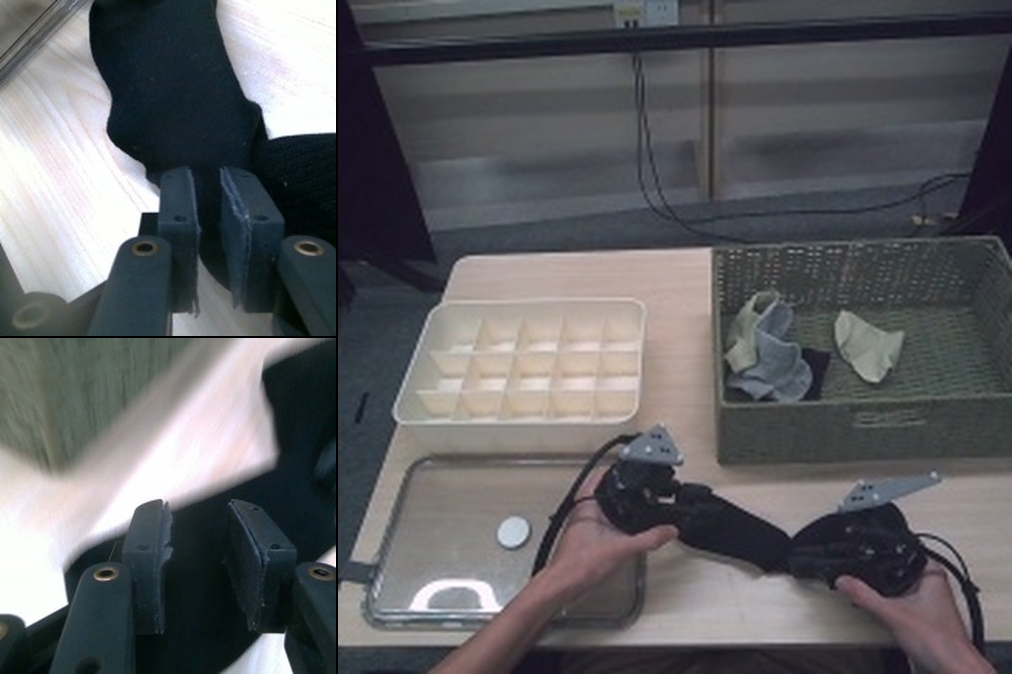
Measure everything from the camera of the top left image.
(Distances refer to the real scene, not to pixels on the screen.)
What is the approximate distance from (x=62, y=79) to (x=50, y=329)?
6.15 inches

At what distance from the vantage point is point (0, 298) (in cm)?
21.0

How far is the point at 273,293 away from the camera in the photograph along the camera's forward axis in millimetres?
72

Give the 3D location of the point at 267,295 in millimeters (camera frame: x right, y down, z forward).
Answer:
(22, 28, 73)

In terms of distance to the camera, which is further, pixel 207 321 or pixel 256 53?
pixel 256 53

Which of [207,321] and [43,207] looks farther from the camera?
[43,207]

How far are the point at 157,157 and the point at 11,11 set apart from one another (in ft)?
0.641

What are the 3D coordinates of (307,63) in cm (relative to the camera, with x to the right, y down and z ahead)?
(5.3, -3.9, 12.6)

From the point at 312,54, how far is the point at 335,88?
0.018 meters

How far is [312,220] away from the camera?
0.085 meters

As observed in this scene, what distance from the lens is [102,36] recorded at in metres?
0.172

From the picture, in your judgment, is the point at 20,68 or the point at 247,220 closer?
the point at 247,220

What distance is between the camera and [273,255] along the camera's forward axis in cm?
7.1

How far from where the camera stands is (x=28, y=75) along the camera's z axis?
20.1 cm

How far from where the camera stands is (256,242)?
70mm

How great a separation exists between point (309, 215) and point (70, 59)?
0.158 metres

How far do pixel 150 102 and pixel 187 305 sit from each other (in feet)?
0.285

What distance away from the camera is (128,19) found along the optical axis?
0.547 feet

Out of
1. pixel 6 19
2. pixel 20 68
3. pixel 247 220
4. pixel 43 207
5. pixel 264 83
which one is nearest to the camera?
pixel 247 220

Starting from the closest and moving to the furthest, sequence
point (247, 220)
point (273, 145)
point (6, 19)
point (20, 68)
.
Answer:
1. point (247, 220)
2. point (273, 145)
3. point (20, 68)
4. point (6, 19)

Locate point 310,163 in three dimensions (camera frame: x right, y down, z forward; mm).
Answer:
(38, -1, 88)

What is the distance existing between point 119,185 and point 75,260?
3.5cm

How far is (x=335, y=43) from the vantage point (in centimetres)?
12.4
